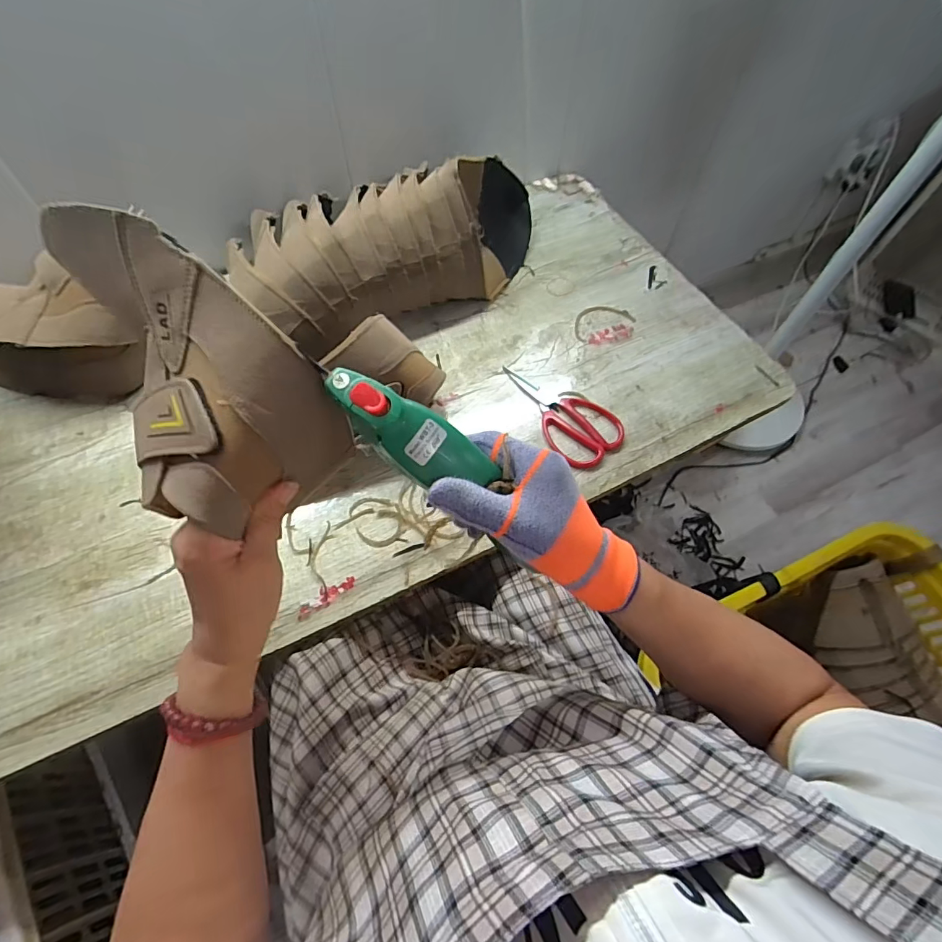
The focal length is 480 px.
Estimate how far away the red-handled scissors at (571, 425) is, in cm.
64.1
